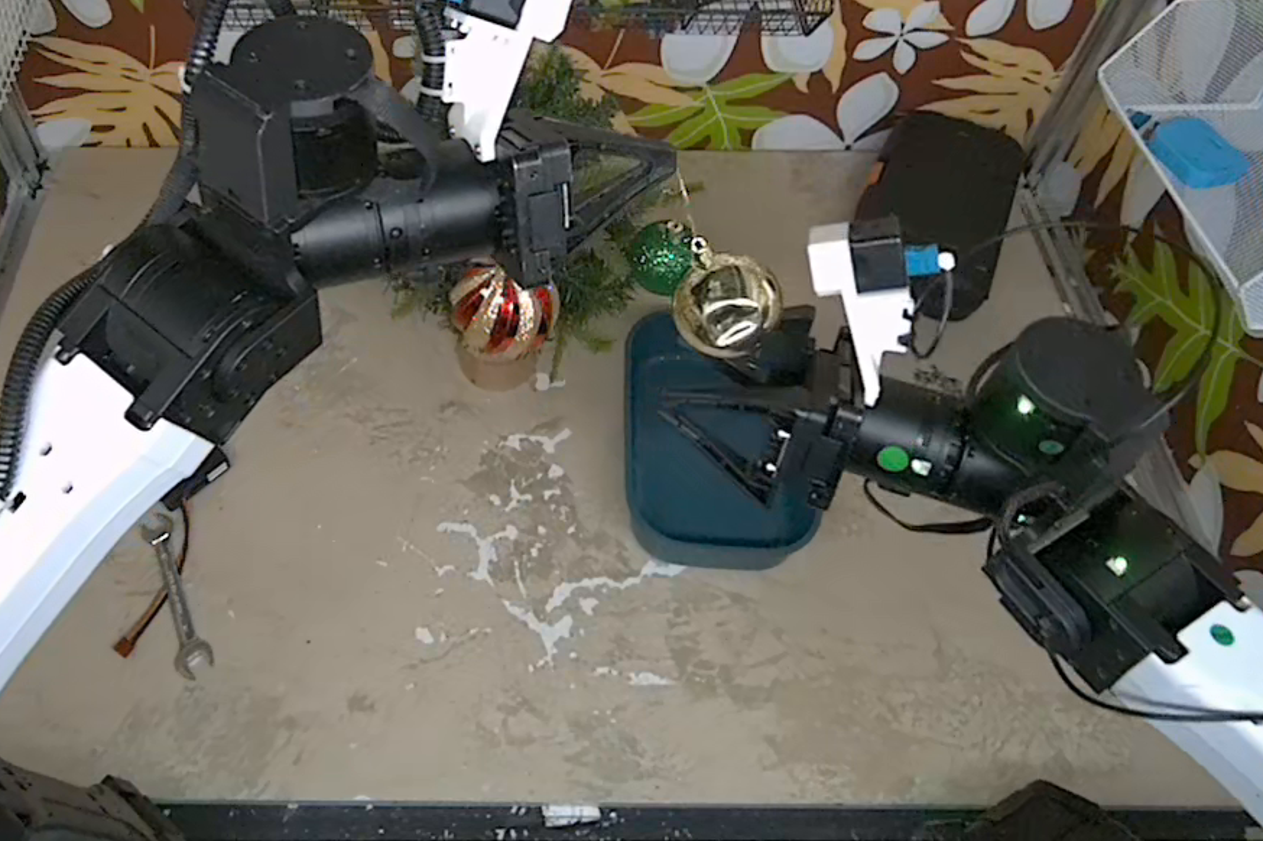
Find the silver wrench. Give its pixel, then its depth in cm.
(156, 529), 94.1 cm
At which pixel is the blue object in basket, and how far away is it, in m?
(1195, 148), 0.880 m
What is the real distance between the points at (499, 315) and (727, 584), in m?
0.375
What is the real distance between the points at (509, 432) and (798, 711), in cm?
34.2
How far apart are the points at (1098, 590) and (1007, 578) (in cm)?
3.9
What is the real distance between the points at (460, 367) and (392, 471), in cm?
13.0
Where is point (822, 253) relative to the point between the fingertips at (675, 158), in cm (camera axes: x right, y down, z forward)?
7.9, 4.7, 1.8
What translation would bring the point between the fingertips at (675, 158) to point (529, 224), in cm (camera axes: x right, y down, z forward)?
-7.5, 3.5, -6.1
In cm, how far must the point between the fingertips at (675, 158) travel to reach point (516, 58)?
10.4
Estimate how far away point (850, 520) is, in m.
0.957
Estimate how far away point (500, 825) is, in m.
0.813
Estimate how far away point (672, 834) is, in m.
0.809
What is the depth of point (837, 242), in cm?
54.1
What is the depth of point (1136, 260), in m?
1.108
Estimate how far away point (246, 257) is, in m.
0.455
